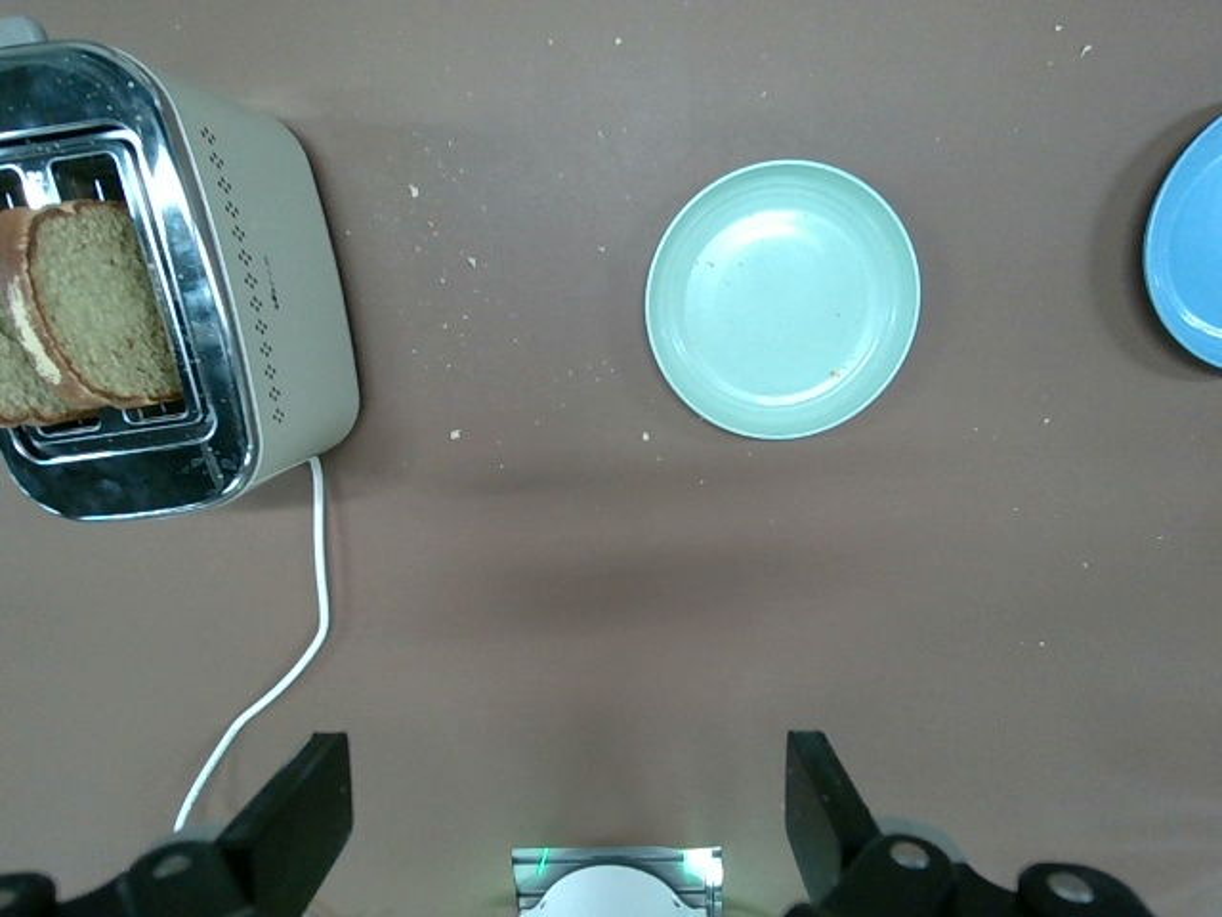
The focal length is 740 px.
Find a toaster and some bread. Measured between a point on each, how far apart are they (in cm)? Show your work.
Toaster: at (214, 182), depth ≈ 40.4 cm
Bread: at (83, 310), depth ≈ 37.1 cm
Difference in the image plane ≈ 9.2 cm
Depth difference = 40.4 − 37.1 = 3.3 cm
Distance = √(difference in the image plane² + depth difference²) = √(9.2² + 3.3²) = 9.8 cm
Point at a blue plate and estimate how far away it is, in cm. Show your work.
Location: (783, 295)
Edges: (782, 161), (782, 438)
Size in the image = 438 − 161 = 277 px
Physical size ≈ 19.9 cm
Depth = focal length × physical size ÷ size in the image = 740 × 19.9 ÷ 277 = 53.2 cm
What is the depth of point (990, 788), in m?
0.653
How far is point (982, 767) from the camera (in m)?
0.648
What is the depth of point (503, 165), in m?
0.540
